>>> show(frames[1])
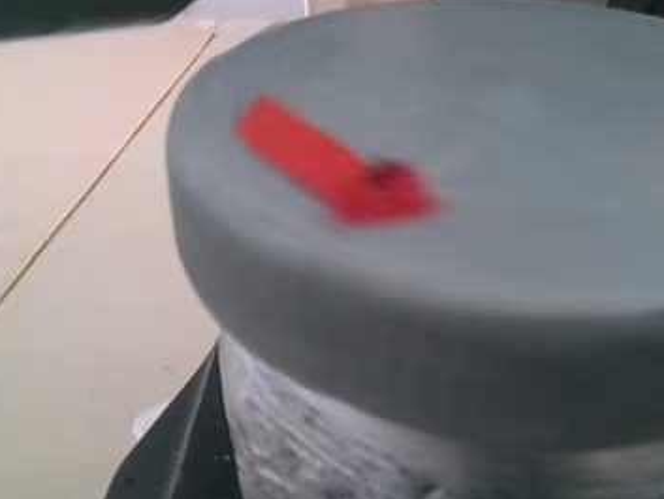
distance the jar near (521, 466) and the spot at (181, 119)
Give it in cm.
4 centimeters.
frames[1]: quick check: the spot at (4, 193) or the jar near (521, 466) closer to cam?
The jar near (521, 466).
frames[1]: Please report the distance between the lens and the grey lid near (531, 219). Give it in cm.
5 centimeters.
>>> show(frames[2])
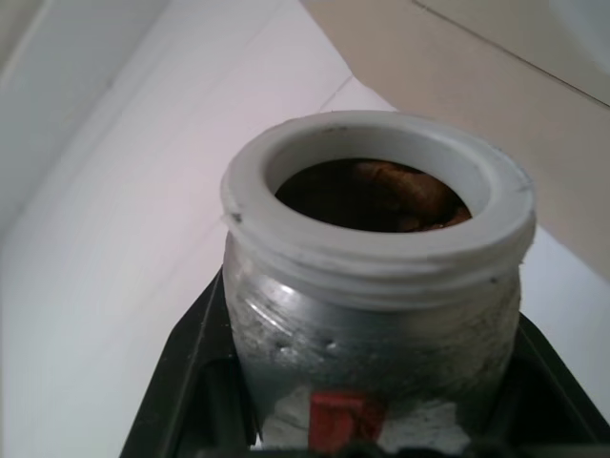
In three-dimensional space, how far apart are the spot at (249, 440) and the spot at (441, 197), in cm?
6 centimeters.
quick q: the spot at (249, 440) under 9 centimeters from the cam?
Yes.
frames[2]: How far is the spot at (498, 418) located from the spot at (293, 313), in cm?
4 centimeters.
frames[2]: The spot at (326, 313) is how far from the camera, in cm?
5 centimeters.
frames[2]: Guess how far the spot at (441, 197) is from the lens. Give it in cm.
6 centimeters.
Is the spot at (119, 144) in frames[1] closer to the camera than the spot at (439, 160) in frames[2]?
No.
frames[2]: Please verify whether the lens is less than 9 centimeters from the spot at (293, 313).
Yes.
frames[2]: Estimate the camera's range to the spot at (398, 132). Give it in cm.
6 centimeters.
